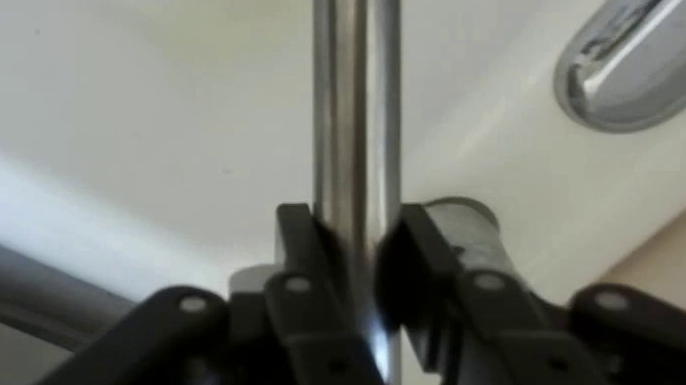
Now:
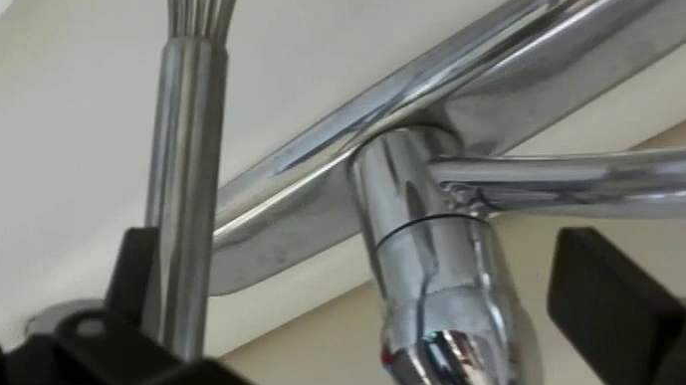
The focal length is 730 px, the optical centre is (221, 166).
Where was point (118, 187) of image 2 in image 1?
[483, 45]
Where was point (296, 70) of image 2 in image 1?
out of view
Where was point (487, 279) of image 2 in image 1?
out of view
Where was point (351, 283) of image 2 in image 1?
out of view
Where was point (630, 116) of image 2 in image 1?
out of view
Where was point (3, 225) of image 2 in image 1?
hidden
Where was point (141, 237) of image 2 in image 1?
on the gripper
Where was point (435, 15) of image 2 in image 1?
out of view
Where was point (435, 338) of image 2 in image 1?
out of view
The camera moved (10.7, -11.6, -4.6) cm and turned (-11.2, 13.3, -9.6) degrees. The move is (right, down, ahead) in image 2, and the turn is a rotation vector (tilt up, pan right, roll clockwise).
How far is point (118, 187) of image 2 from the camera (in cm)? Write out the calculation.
Match in image 1: (483, 45)
Lens distortion: small
Corrected for the turn = (483, 45) rotated by (11.2, -13.3, 9.6) degrees = (339, -65)
Shift in y = -65 - 187 = -252 px
Pixels from centre = -65 - 166 = -231 px
Depth = (focal length * move down - pixels from centre * move ahead) / shift = (730 * (-11.6) - (-231) * (-4.6)) / (-252) = (-8468 - 1062.6) / (-252) = -9530.6 / (-252) = 37.8 cm
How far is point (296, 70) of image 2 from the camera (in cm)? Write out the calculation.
Match in image 1: out of view, so can't triangulate
Depth by eye: about 30.1 cm
